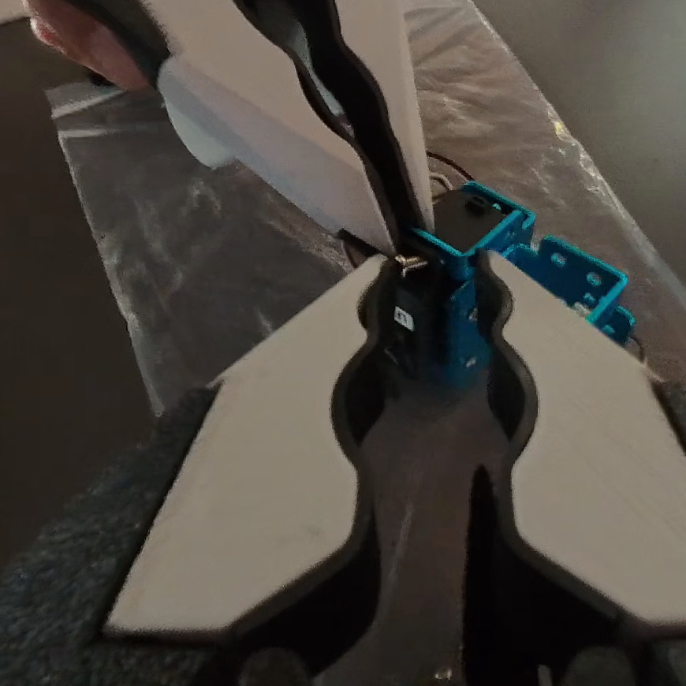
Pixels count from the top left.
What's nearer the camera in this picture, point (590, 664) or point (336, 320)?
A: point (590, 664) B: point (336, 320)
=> A
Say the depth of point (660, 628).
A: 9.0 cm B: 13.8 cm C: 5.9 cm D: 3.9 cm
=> C
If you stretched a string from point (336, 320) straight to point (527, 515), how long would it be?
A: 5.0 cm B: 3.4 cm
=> A
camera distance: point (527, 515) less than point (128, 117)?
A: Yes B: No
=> A
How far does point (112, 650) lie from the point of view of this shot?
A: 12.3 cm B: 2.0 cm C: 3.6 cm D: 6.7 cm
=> D
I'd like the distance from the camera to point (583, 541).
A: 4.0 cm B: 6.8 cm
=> B
